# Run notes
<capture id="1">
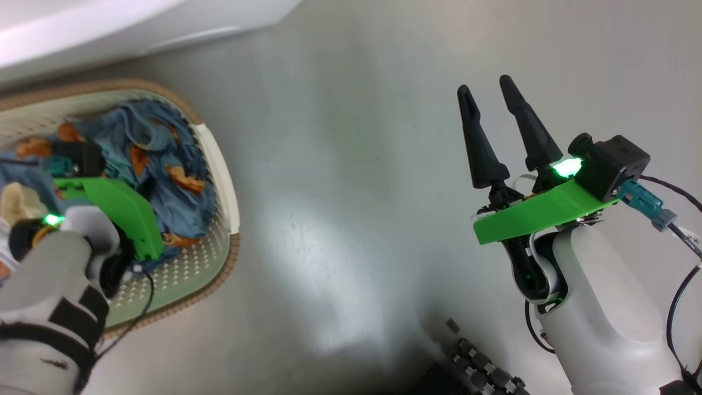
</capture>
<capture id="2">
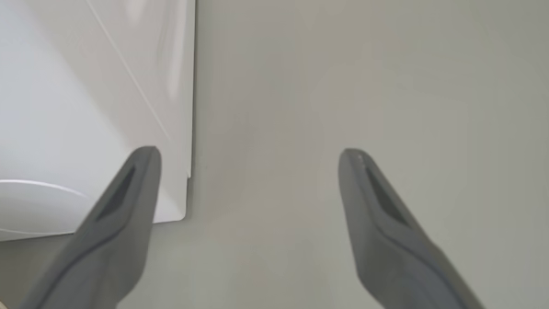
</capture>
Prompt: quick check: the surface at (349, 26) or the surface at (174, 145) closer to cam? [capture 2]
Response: Pretty sure it's the surface at (174, 145).

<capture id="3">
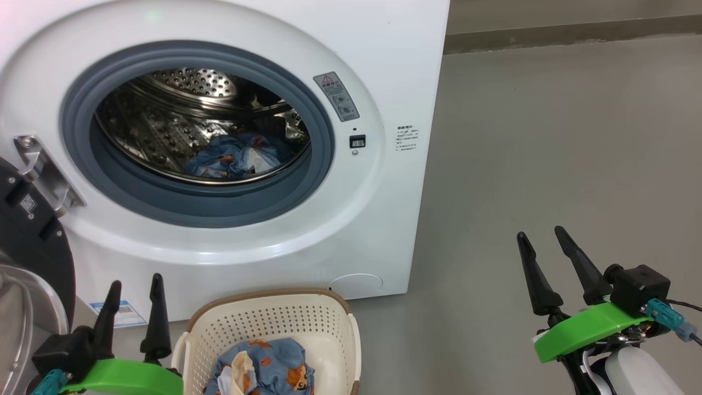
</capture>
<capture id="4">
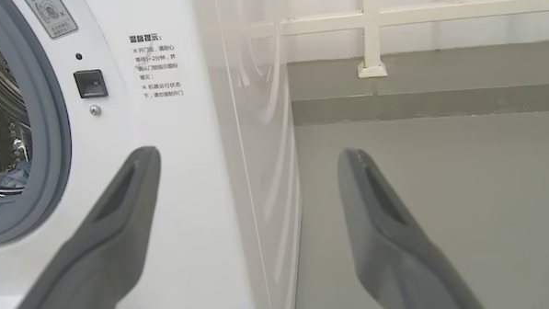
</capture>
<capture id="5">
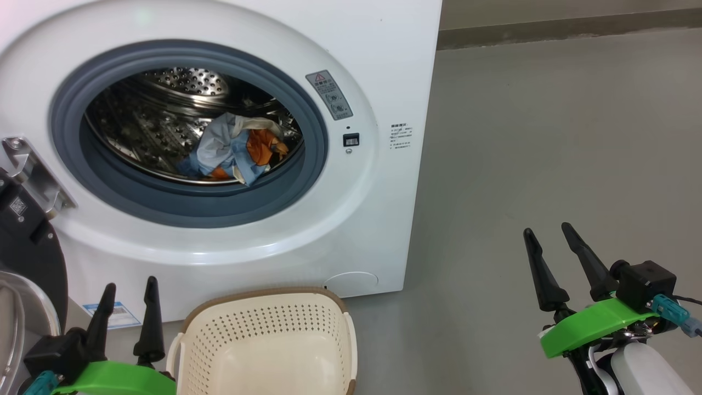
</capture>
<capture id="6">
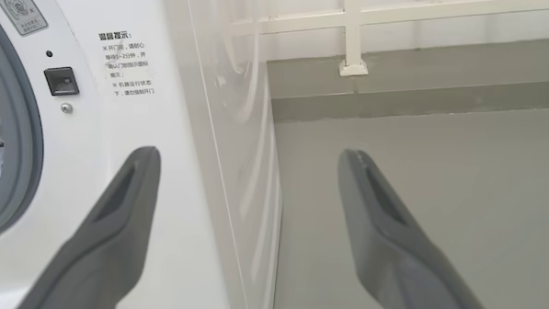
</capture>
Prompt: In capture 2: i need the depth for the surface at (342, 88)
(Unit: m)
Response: The camera is 0.415 metres from the surface at (342, 88).

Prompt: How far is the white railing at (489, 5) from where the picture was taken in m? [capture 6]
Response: The depth is 0.947 metres.

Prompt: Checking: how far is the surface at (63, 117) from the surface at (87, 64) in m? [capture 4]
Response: Straight line: 0.054 metres.

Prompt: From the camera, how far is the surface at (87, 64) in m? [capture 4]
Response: Roughly 0.299 metres.

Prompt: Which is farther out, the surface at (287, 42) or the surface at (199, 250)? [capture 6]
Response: The farther one is the surface at (287, 42).

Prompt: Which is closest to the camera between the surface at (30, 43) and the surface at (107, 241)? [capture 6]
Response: Closer: the surface at (107, 241)

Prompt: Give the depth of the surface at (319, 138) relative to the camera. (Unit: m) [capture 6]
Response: About 0.968 metres.

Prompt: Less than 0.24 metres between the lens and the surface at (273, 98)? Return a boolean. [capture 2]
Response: False

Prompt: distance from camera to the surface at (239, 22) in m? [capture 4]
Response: Somewhere near 0.352 metres.

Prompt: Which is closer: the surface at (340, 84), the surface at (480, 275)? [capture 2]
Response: It's the surface at (480, 275).

